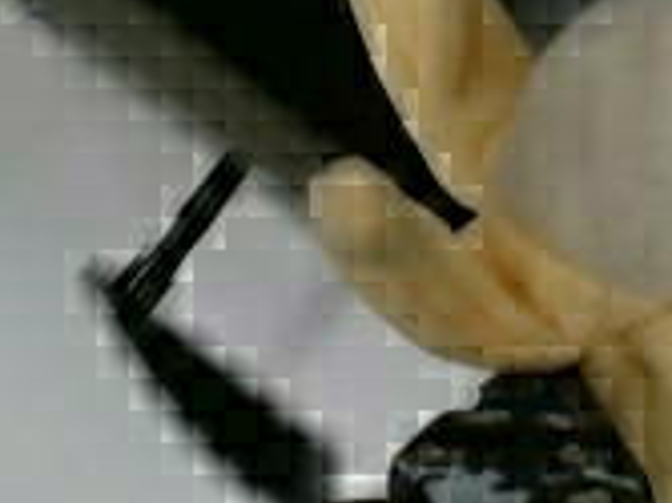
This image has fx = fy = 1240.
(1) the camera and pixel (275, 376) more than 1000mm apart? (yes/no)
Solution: No.
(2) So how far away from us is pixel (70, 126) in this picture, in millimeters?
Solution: Maybe 487mm.
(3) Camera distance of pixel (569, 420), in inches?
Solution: Pixel (569, 420) sits about 5.3in away.
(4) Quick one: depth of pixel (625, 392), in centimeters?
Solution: The camera is 17.5cm from pixel (625, 392).
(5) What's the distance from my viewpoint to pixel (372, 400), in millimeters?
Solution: Maybe 471mm.
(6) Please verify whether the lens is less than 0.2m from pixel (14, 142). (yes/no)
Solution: No.
